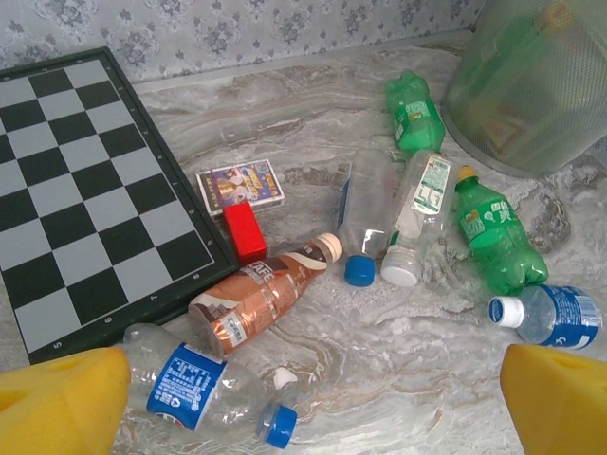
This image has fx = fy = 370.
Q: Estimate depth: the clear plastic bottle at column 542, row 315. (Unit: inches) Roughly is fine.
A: 14
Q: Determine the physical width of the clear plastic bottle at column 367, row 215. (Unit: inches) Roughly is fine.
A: 2
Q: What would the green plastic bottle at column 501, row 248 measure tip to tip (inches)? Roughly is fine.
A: 6
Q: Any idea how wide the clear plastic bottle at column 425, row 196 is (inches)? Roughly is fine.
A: 2
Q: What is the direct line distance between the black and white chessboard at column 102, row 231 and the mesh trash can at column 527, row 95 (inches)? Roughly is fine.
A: 19
